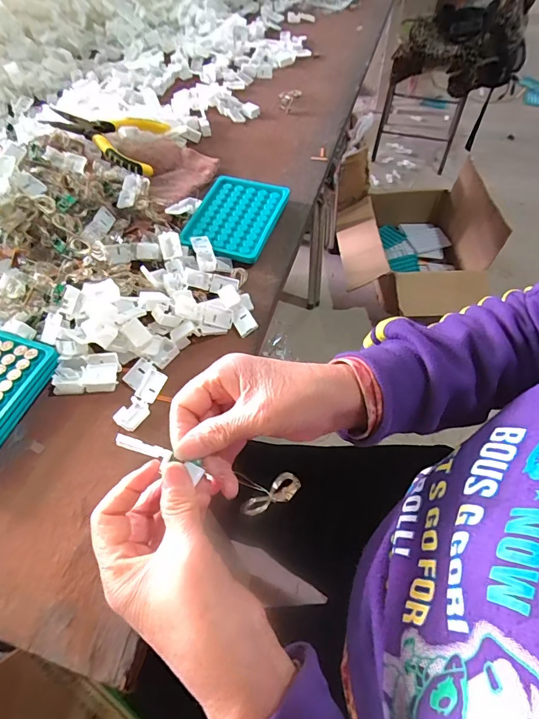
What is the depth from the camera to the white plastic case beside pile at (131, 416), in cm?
35.8
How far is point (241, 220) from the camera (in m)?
0.490
